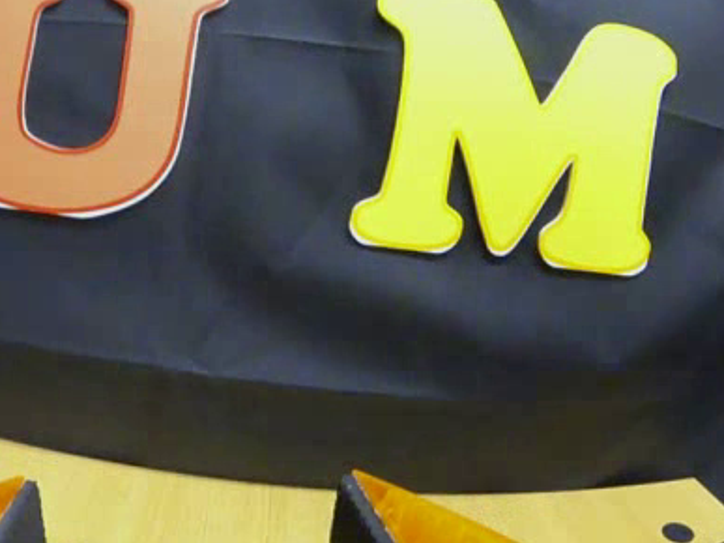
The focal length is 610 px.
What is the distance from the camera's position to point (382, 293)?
1.980 ft

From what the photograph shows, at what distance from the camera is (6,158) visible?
0.520m

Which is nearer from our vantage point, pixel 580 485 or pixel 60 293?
pixel 60 293

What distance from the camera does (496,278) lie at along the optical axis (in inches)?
24.36

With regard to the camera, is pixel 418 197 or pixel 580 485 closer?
pixel 418 197

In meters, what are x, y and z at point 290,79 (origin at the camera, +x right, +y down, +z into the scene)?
(-0.063, -0.213, 0.557)

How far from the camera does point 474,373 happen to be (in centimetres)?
64.2

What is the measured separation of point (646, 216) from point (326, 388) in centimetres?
41.3

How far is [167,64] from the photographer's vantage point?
0.536m

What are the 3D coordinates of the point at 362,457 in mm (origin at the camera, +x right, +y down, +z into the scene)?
(9, 247, 677)

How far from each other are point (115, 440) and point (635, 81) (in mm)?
750

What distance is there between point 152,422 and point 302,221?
0.999ft

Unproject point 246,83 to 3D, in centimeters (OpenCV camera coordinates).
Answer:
(-10.7, -21.0, 55.3)

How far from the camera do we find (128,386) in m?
0.596

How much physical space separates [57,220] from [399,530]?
544mm

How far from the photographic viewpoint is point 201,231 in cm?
57.3

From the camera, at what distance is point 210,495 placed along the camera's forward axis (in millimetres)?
649

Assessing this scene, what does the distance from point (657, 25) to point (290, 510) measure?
0.758 m

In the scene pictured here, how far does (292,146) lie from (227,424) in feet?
1.128

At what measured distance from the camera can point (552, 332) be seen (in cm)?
64.0

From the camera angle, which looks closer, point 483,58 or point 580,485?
point 483,58

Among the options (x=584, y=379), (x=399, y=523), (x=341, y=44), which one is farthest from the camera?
(x=584, y=379)

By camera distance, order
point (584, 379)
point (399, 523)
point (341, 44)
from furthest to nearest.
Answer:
point (584, 379), point (341, 44), point (399, 523)
